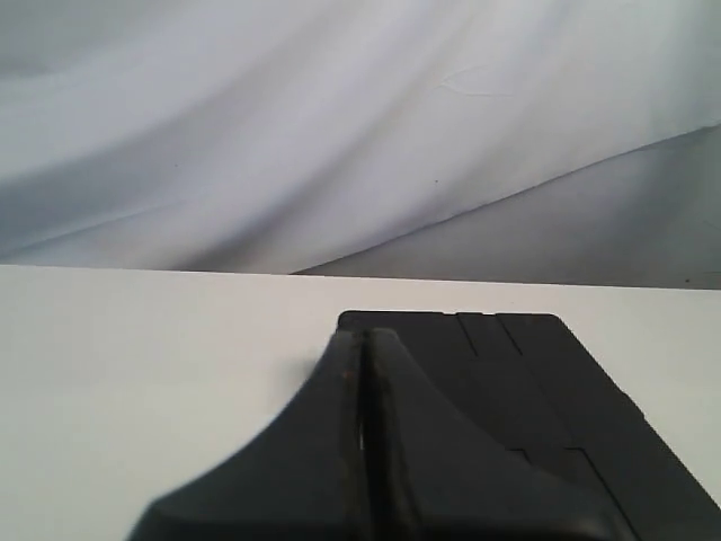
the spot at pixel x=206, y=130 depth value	823 millimetres
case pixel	x=541, y=395
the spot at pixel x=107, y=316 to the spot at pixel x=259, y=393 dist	220 millimetres
